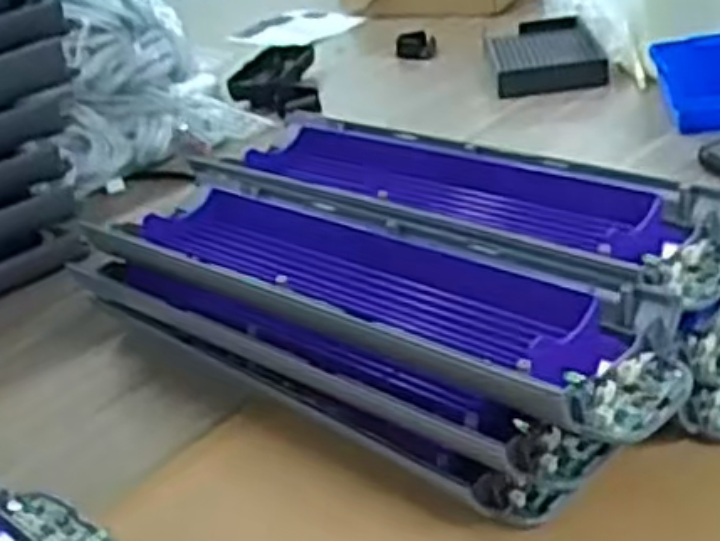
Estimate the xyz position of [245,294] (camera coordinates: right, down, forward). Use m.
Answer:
(-0.048, 0.010, 0.426)

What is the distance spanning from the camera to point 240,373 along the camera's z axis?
1.538 feet

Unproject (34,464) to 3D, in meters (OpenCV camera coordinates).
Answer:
(-0.149, 0.089, 0.463)

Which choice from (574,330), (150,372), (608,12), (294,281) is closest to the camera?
(574,330)

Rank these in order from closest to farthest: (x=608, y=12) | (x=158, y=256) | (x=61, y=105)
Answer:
(x=158, y=256), (x=61, y=105), (x=608, y=12)

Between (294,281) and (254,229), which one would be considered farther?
(254,229)

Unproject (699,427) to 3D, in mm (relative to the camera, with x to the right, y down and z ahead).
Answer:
(139, 65, 420)

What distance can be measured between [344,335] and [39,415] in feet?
0.668

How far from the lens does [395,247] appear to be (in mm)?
440

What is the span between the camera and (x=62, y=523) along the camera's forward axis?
377 mm

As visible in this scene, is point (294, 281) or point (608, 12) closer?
point (294, 281)

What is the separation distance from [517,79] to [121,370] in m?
0.442

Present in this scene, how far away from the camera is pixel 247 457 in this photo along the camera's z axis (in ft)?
1.421

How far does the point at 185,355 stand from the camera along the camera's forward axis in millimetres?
509

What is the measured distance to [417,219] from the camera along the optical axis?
464 millimetres

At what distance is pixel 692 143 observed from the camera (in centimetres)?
70.3

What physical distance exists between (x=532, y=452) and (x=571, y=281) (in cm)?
7.2

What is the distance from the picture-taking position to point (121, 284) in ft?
1.708

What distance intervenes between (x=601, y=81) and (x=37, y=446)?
21.66 inches

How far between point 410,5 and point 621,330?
0.773 meters

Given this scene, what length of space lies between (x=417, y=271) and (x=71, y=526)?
0.550 feet

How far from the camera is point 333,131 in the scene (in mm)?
584

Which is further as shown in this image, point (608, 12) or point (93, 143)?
point (608, 12)
